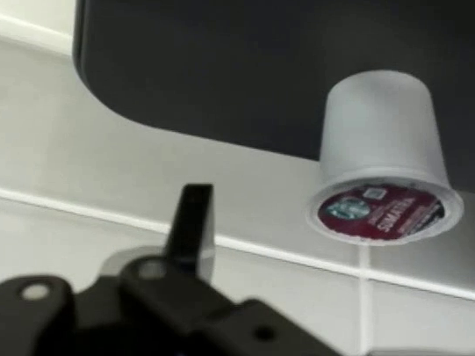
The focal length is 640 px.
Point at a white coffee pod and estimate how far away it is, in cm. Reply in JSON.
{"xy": [385, 202], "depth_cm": 20.6}
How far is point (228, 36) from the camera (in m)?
0.214
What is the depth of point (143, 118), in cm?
25.7
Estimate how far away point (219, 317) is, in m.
0.095
